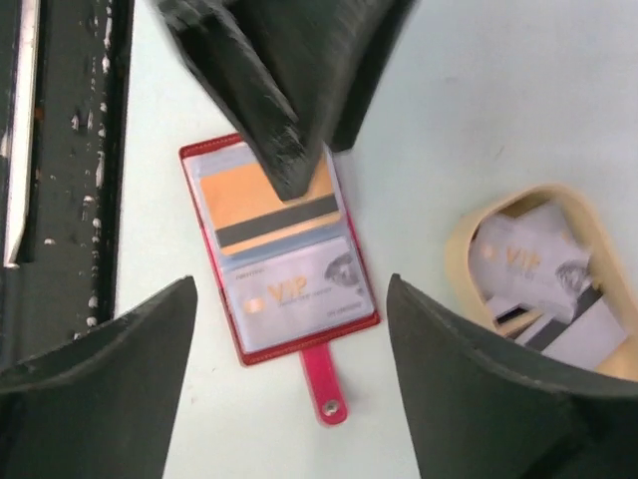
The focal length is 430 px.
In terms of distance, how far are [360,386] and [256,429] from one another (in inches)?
3.12

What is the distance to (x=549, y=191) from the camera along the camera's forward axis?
300mm

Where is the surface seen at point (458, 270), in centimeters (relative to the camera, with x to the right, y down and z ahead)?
(9.3, 2.1, 29.4)

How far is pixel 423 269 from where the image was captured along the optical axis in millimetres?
322

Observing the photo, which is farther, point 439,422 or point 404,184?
point 404,184

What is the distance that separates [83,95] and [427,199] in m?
0.255

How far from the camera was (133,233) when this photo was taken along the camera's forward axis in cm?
29.0

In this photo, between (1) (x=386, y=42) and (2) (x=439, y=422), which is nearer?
(2) (x=439, y=422)

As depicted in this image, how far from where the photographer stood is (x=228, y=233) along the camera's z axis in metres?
0.284

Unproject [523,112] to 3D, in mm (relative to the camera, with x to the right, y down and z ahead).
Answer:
(158, -99, 341)

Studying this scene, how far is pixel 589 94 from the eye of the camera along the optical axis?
0.350m

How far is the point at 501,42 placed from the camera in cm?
34.0

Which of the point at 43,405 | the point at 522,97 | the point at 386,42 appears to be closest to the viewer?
the point at 43,405

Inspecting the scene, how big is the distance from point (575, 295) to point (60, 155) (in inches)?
14.61

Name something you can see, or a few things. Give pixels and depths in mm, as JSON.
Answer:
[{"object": "black base rail", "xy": [68, 170], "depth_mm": 283}, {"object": "beige tray", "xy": [465, 232], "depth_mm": 294}, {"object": "pale VIP card", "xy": [297, 294], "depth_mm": 295}, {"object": "red card holder", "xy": [282, 249], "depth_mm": 295}]

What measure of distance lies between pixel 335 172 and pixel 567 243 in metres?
0.172

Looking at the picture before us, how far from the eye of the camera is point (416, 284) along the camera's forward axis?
12.64 inches

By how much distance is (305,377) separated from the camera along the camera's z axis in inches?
12.02
